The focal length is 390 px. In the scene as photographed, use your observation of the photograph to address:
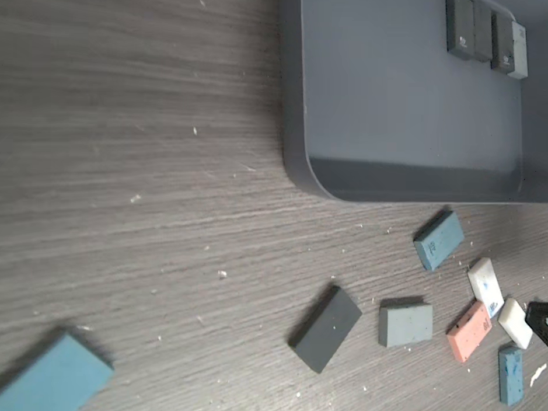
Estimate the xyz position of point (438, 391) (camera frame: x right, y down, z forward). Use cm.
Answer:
(13.0, 13.9, 28.4)

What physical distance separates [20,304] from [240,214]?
9.8 centimetres

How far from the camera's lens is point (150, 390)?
0.676ft

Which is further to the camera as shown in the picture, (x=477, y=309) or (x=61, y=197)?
(x=477, y=309)

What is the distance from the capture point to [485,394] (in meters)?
0.307

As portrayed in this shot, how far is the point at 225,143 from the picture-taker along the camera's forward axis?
230 millimetres

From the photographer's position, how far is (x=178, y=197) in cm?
21.8

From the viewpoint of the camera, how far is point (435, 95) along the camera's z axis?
0.296 m

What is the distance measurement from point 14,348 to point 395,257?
0.685ft

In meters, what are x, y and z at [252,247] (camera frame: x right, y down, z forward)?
(-0.009, 0.023, 0.231)

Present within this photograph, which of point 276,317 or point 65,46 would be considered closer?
point 65,46

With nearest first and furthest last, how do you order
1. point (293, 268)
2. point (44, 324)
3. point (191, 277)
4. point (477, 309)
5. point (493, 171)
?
point (44, 324), point (191, 277), point (293, 268), point (477, 309), point (493, 171)

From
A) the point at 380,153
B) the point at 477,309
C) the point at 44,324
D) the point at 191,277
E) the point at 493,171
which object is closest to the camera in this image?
the point at 44,324

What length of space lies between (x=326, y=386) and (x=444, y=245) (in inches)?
5.24

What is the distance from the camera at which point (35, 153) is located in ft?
0.649

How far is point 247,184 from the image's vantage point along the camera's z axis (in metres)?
0.233

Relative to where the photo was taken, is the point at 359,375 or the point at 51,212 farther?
the point at 359,375

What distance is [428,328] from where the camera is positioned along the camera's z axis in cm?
27.0

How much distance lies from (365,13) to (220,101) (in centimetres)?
12.3

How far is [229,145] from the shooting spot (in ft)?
0.756

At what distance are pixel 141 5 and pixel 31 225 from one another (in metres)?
0.108

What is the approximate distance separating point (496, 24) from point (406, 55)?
114mm

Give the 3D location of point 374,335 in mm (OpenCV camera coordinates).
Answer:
(70, 85, 261)
